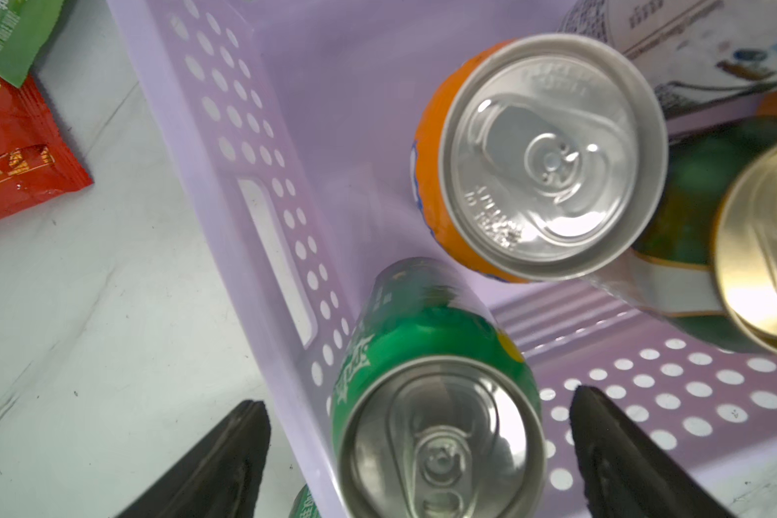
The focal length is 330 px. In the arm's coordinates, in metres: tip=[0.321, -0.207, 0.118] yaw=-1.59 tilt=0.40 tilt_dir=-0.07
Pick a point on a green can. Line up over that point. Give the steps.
Green can: pixel (438, 438)
Where the gripper would land: (396, 410)
Offset right in the picture ≈ 0.010 m
Offset up in the picture ≈ 0.000 m
Picture right, in the arm's axes = (cos(yaw), sin(yaw)) = (cos(-1.59), sin(-1.59)) = (-0.019, -1.000)
Picture up, in the arm's axes = (-sin(yaw), cos(yaw)) = (1.000, -0.019)
Move = offset right * picture right + offset up * picture up = 0.010 * (-0.019, -1.000) + 0.000 * (1.000, -0.019) = (0.000, -0.010) m
New position = tip + move = (0.321, -0.207) + (0.000, -0.010) = (0.321, -0.217) m
Distance to move = sqrt(0.000^2 + (-0.010)^2) = 0.010 m
Already lined up (within 0.02 m)? 0.010 < 0.02, so yes
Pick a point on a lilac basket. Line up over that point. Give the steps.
Lilac basket: pixel (227, 95)
Where the gripper would land: (396, 410)
Offset right in the picture ≈ -0.067 m
Offset up in the picture ≈ 0.096 m
Picture right, in the arm's axes = (cos(yaw), sin(yaw)) = (cos(-1.59), sin(-1.59)) = (-0.019, -1.000)
Picture up, in the arm's axes = (-sin(yaw), cos(yaw)) = (1.000, -0.019)
Move = offset right * picture right + offset up * picture up = -0.067 * (-0.019, -1.000) + 0.096 * (1.000, -0.019) = (0.097, 0.065) m
New position = tip + move = (0.321, -0.207) + (0.097, 0.065) = (0.418, -0.142) m
Distance to move = sqrt(0.097^2 + 0.065^2) = 0.117 m
Already lined up (within 0.02 m)? 0.117 >= 0.02, so no
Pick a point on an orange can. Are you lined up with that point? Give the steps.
Orange can: pixel (551, 156)
Where the gripper would land: (396, 410)
Offset right in the picture ≈ 0.038 m
Offset up in the picture ≈ 0.066 m
Picture right, in the arm's axes = (cos(yaw), sin(yaw)) = (cos(-1.59), sin(-1.59)) = (-0.019, -1.000)
Picture up, in the arm's axes = (-sin(yaw), cos(yaw)) = (1.000, -0.019)
Move = offset right * picture right + offset up * picture up = 0.038 * (-0.019, -1.000) + 0.066 * (1.000, -0.019) = (0.065, -0.039) m
New position = tip + move = (0.321, -0.207) + (0.065, -0.039) = (0.386, -0.246) m
Distance to move = sqrt(0.065^2 + (-0.039)^2) = 0.076 m
Lined up (within 0.02 m)? 0.076 >= 0.02, so no
